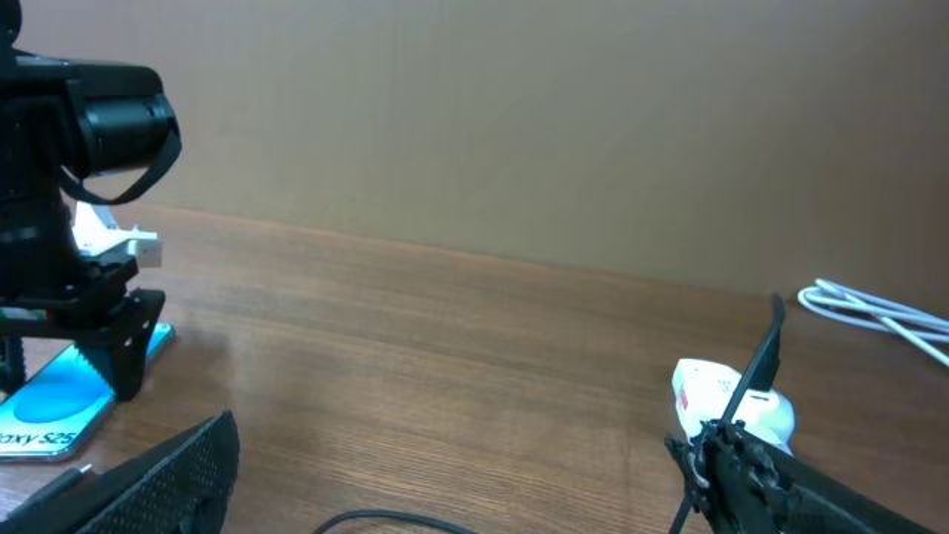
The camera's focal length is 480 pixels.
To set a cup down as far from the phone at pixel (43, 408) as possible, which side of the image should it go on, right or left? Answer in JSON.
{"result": "right"}
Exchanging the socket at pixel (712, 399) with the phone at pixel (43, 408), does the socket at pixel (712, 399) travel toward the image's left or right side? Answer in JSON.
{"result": "left"}
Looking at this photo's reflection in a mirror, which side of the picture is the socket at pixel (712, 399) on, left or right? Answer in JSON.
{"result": "left"}
